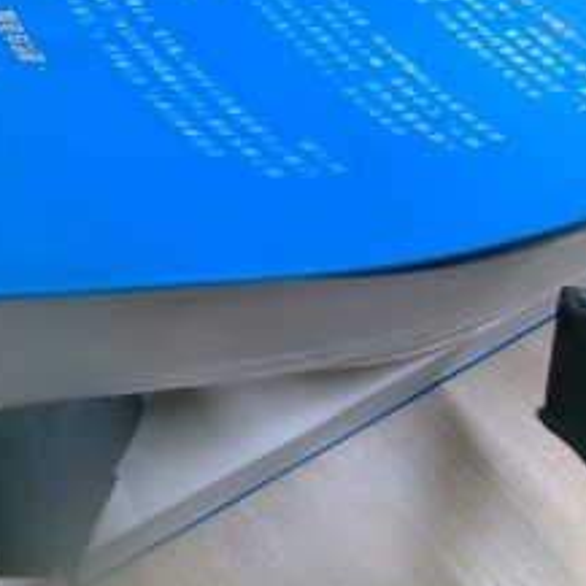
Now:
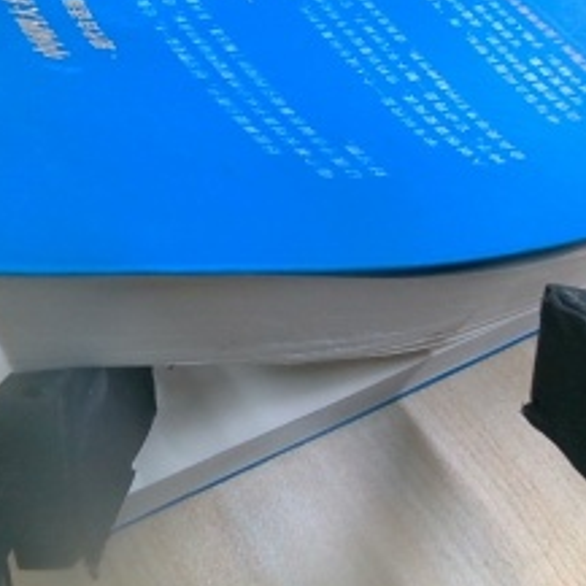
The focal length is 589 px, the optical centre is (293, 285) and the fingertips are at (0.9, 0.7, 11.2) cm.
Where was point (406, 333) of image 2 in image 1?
[386, 339]
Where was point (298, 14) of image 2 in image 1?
[249, 7]
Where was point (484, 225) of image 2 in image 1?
[468, 216]
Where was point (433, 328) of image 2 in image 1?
[417, 331]
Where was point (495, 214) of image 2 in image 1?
[479, 203]
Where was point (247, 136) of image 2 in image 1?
[187, 140]
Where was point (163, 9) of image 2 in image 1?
[102, 15]
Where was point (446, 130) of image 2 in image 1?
[416, 117]
